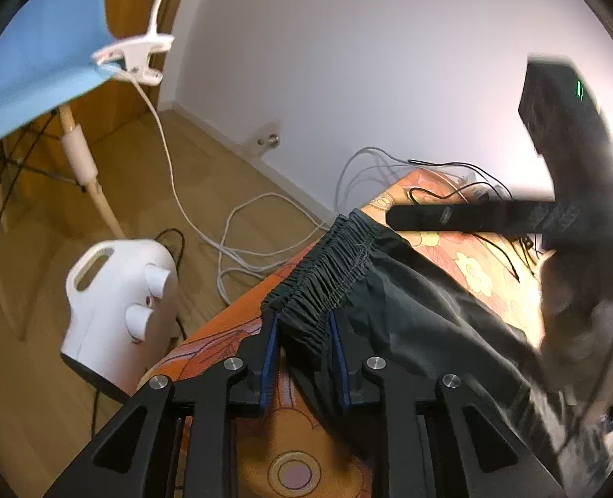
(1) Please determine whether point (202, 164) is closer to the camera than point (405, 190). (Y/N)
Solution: N
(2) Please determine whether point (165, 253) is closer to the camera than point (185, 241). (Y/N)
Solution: Y
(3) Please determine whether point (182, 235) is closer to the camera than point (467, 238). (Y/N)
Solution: N
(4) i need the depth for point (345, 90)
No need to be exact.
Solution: It's 566 mm away.
